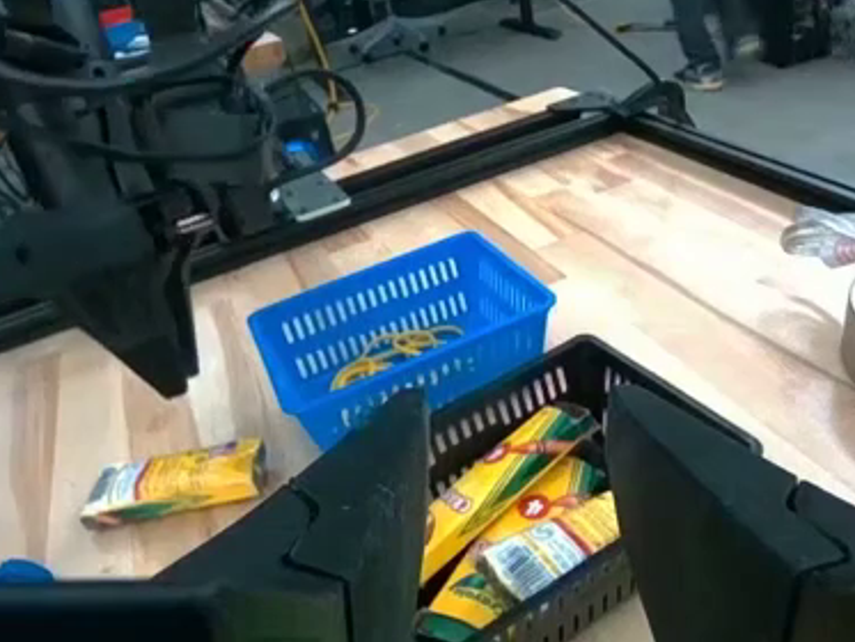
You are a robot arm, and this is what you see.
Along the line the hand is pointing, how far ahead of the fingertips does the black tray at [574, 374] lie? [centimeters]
Around 23.5 cm forward.
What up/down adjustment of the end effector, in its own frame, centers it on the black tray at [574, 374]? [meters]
Shift 0.106 m down.
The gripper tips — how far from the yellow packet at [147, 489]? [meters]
Around 0.343 m, I'd say.
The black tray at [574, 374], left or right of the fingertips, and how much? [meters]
0.045 m right, approximately.
